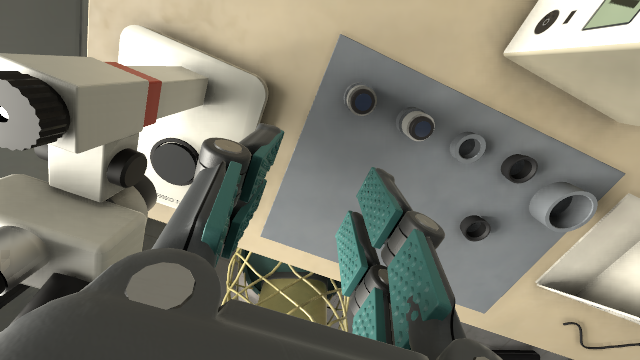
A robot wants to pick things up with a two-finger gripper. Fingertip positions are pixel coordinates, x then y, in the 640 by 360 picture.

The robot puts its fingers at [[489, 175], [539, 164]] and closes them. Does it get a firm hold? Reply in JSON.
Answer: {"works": true}

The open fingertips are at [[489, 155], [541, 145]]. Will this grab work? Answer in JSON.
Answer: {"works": false, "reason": "slips"}

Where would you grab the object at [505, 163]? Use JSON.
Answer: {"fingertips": [[500, 184], [530, 147]]}

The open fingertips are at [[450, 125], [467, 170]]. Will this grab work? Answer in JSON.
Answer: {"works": true}

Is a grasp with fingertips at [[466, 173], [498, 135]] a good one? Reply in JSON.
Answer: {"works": false, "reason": "slips"}

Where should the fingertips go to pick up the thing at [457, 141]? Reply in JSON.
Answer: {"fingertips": [[450, 165], [480, 125]]}

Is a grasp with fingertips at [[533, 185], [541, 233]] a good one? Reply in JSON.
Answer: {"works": false, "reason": "slips"}

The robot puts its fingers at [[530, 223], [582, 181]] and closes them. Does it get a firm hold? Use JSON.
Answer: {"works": true}

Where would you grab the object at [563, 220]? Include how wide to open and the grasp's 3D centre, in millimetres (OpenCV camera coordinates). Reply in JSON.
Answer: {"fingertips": [[533, 226], [581, 179]], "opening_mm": 87, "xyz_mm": [343, 35, 365]}

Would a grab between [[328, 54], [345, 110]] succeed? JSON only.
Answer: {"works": false, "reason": "finger_hits_object"}

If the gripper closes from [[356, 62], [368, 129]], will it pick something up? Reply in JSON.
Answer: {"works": true}

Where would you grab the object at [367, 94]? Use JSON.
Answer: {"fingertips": [[345, 117], [373, 79]]}

